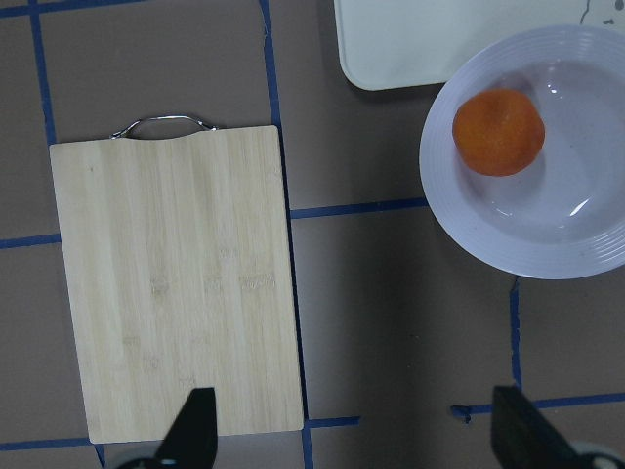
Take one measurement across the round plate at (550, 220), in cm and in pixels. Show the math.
True span: about 23.8 cm
Edge pixels: (522, 33), (522, 275)
Apparent span = 275 - 33 = 242 px
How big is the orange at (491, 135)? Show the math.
True span: about 7.9 cm
Edge pixels: (459, 152), (537, 113)
Apparent span = sqrt((537 - 459)^2 + (152 - 113)^2) = 87 px
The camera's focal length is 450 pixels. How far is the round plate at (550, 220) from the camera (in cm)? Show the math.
Depth = focal length * true span / apparent span = 450 * 23.8 / 242 = 44.3 cm
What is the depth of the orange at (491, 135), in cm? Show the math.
Depth = focal length * true span / apparent span = 450 * 7.9 / 87 = 40.9 cm
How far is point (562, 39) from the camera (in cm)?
44.2
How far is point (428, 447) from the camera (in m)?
0.515
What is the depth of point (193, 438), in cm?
12.2
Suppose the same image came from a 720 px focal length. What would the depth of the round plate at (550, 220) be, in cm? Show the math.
Depth = focal length * true span / apparent span = 720 * 23.8 / 242 = 70.8 cm
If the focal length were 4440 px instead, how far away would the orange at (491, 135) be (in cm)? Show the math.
Depth = focal length * true span / apparent span = 4440 * 7.9 / 87 = 403.2 cm
